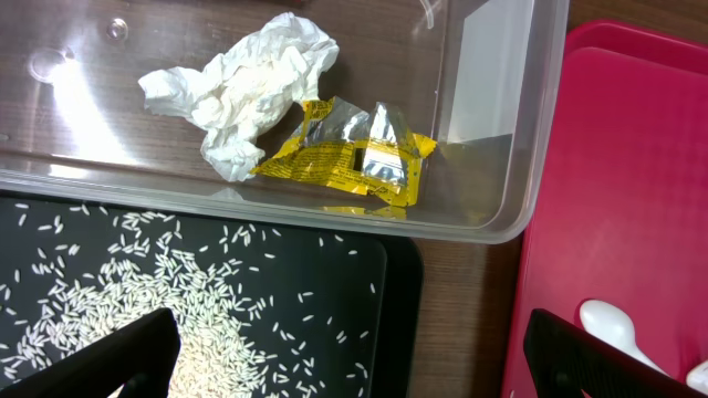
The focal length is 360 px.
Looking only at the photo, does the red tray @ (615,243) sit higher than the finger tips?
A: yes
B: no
A
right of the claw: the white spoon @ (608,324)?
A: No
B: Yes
B
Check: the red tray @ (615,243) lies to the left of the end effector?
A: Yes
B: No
B
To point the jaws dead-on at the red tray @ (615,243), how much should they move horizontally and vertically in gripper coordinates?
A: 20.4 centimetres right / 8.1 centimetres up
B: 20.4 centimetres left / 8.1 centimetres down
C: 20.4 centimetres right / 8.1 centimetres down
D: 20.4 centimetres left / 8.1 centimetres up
C
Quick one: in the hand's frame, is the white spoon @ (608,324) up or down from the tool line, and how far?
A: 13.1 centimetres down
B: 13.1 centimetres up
A
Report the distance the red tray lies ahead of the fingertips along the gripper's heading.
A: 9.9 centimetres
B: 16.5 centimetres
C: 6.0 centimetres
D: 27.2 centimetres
B
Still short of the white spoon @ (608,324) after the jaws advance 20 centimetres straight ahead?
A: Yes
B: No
B
